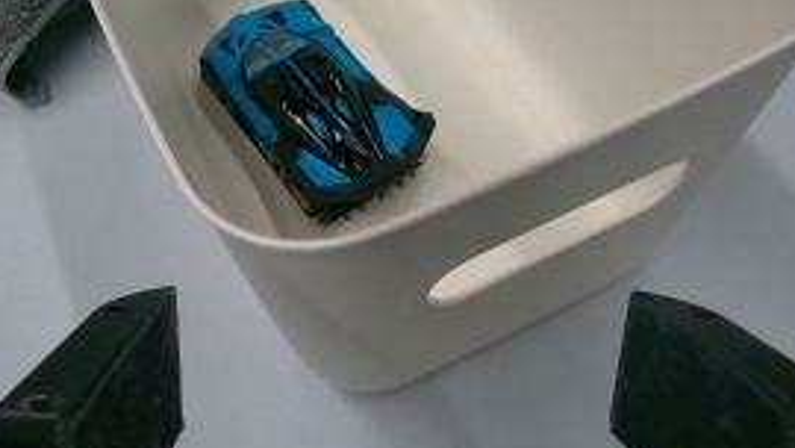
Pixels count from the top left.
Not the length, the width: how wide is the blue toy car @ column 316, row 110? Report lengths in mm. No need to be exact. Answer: 68 millimeters
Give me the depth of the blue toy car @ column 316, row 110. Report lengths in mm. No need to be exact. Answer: 293 millimeters
